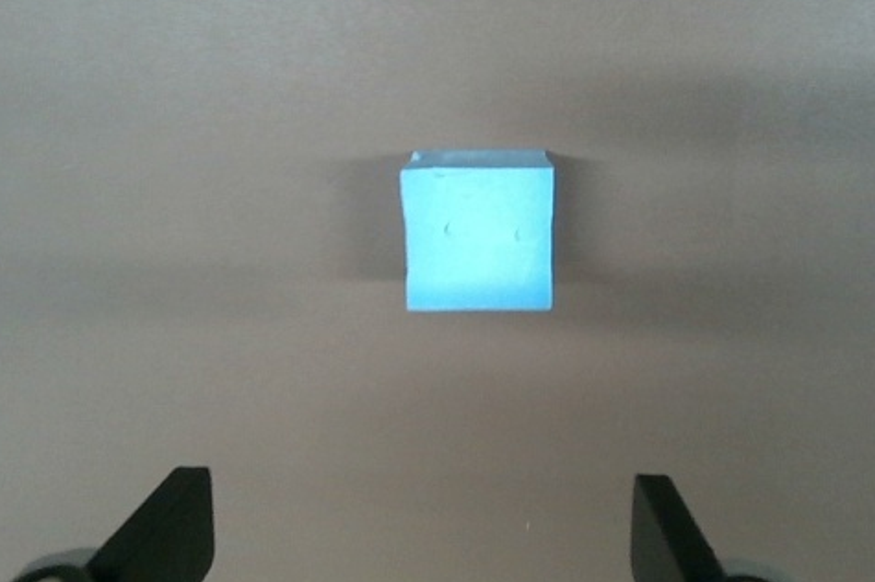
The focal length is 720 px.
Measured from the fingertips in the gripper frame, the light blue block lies 13 mm to the right, 66 mm up and 128 mm forward.
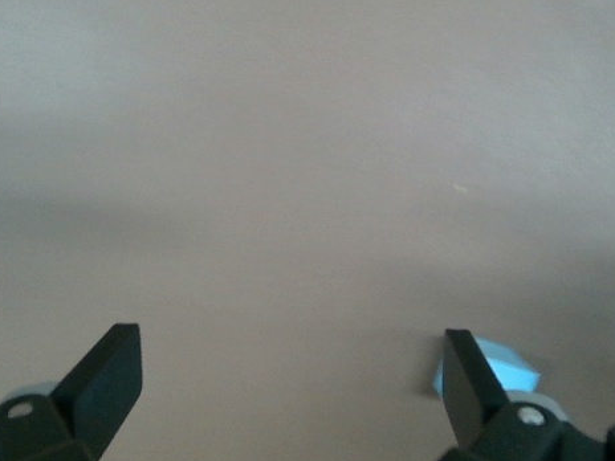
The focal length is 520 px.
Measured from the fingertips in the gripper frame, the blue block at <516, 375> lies 197 mm to the right, 175 mm down and 322 mm forward.
